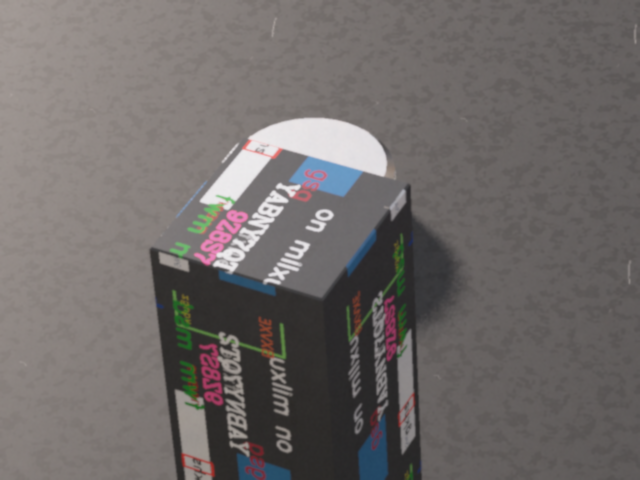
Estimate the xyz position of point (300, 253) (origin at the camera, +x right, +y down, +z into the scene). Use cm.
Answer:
(-0.7, 0.5, 101.4)

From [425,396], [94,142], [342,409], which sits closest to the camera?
[342,409]

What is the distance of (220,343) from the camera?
3.400 feet

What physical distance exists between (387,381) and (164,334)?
0.095m

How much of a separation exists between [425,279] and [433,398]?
8.4cm

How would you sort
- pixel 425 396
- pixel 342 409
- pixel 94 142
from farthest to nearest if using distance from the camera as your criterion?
1. pixel 94 142
2. pixel 425 396
3. pixel 342 409

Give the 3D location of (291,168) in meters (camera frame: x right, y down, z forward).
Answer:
(-0.011, -0.028, 1.054)

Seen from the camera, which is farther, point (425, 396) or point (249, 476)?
point (425, 396)

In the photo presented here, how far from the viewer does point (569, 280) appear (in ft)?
4.280

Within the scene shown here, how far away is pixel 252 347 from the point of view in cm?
102.9

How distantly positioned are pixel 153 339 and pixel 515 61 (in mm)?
281

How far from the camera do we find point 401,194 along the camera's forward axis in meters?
1.039

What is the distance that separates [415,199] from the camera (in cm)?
135.8

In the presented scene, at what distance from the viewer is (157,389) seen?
4.135ft

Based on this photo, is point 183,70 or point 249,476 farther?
point 183,70

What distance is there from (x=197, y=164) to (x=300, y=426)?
0.367 meters

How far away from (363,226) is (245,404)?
8.7cm

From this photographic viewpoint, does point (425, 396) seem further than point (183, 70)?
No

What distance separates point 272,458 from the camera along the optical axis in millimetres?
1064

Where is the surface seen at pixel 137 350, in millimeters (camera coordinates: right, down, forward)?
(-87, 53, 1282)

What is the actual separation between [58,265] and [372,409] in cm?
30.6

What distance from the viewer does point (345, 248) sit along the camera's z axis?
1015mm

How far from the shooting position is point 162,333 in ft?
3.442
